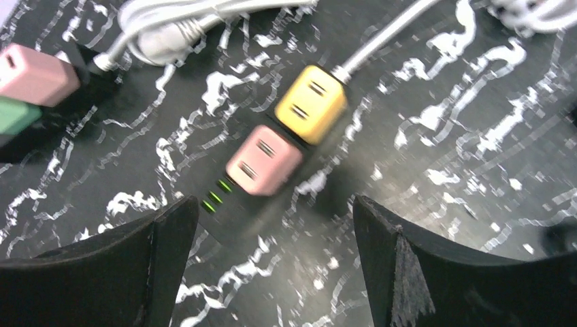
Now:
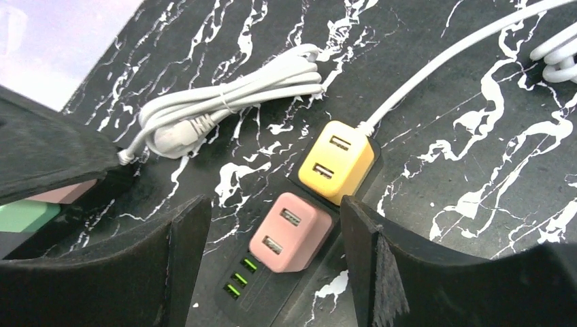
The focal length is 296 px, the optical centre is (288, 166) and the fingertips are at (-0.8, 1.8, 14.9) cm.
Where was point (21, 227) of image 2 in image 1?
[2, 127]
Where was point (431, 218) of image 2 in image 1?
[397, 126]
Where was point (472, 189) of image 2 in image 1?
[433, 103]
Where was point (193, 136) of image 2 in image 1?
[182, 43]
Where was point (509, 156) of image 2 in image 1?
[469, 76]
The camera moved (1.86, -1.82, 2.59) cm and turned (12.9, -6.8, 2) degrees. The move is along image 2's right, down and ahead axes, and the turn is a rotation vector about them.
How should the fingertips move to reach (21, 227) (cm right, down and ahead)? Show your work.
In image 1: (2, 127)
Lens distortion: small
Without the rotation = (2, 127) rotated by (-12.9, 6.8, -2) degrees = (63, 203)
Parallax in x = 63 - 21 = 42 px
Pixels from centre = 63 - 288 = -225 px
Depth = (focal length × move right - pixels from centre × move ahead) / parallax = (296 × 1.86 - (-225) × 2.59) / 42 = (550.56 - (-582.75)) / 42 = 1133.31 / 42 = 27.0 cm
Right of the camera ≈ -24.8 cm
Down from the camera ≈ 5.6 cm
Offset = (right, down, depth) - fingertips = (-24.8, 5.6, 27.0) - (-0.8, 1.8, 14.9) = (-24.0, 3.8, 12.1) cm
Would closing now pinch that exact spot? no
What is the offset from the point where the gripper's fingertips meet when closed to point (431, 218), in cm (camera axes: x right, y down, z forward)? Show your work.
In image 1: (397, 126)
Lens distortion: small
Without the rotation = (397, 126) rotated by (-12.9, 6.8, -2) degrees = (438, 188)
Parallax in y = 188 - 218 = -30 px
Pixels from centre = 188 - 166 = 22 px
Depth = (focal length × move down - pixels from centre × move ahead) / parallax = (296 × (-1.82) - 22 × 2.59) / (-30) = (-538.72 - 56.98) / (-30) = -595.7 / (-30) = 19.9 cm
Right of the camera = (x - centre x) × depth / focal length = (431 - 288) × 19.9 / 296 = 9.6 cm
Down from the camera = (y - centre y) × depth / focal length = (218 - 166) × 19.9 / 296 = 3.5 cm
Offset = (right, down, depth) - fingertips = (9.6, 3.5, 19.9) - (-0.8, 1.8, 14.9) = (10.4, 1.7, 5.0) cm
Would closing now pinch that exact spot? no
